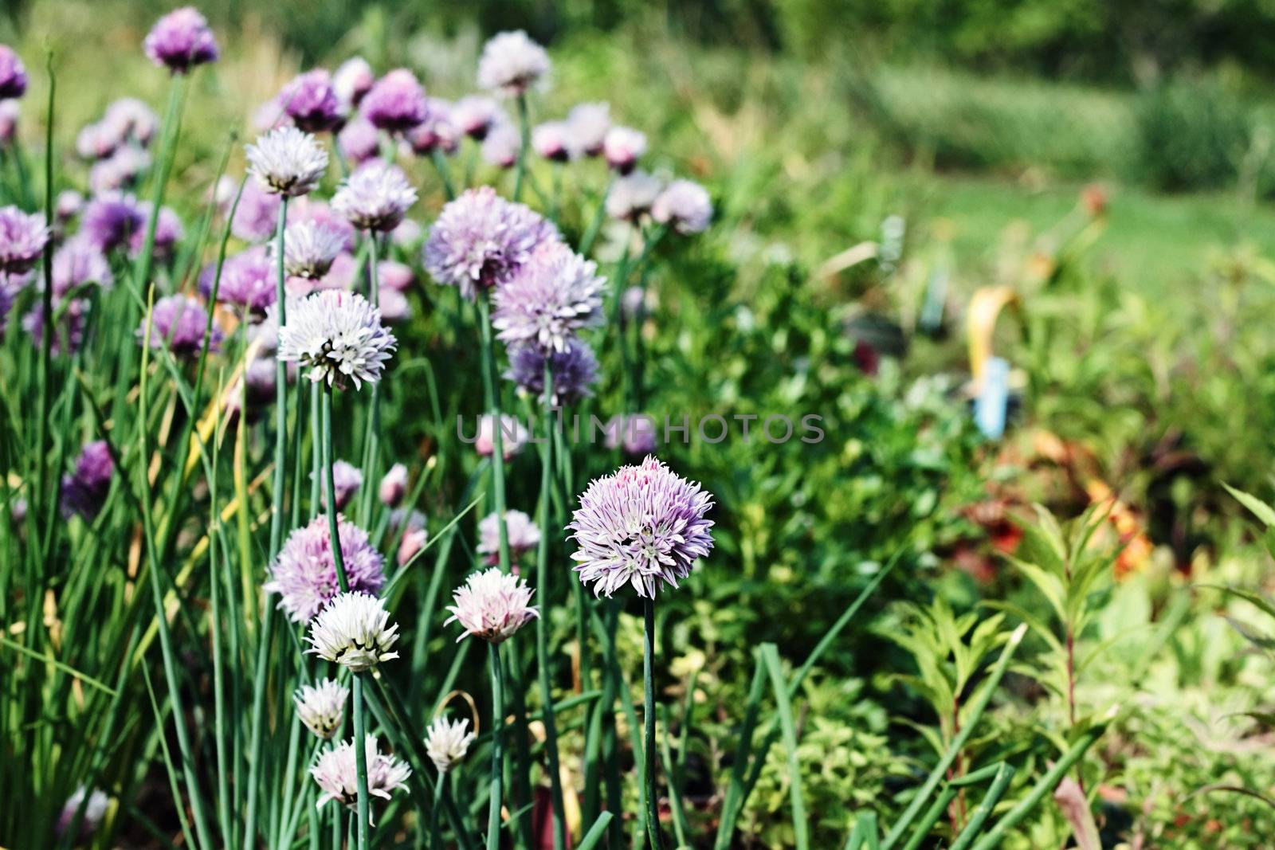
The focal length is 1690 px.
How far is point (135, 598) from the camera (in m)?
0.508
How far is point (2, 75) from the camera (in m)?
0.554
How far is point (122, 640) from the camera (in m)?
0.509
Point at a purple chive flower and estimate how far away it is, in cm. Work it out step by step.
Pixel: (641, 529)
Edges: (575, 567), (711, 493)
Size in the image = √((711 - 575)² + (567 - 493)²) = 155 px
Physical size ≈ 3.6 cm
Distance from the camera = focal length · physical size / size in the image = 1690 · 3.6 / 155 = 39.3 cm
